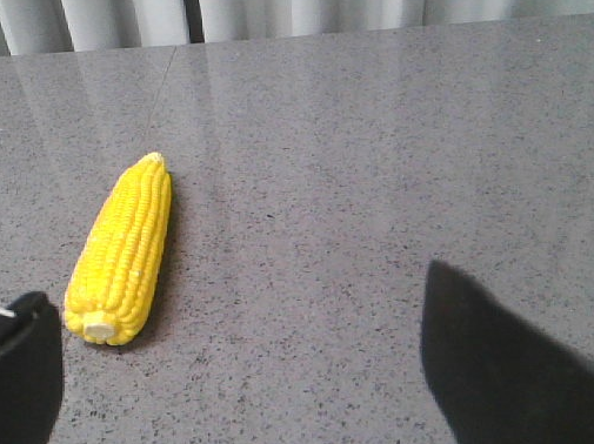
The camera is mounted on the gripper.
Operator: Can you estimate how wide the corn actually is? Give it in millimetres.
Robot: around 48 millimeters
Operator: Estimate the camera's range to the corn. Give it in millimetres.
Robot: around 327 millimeters
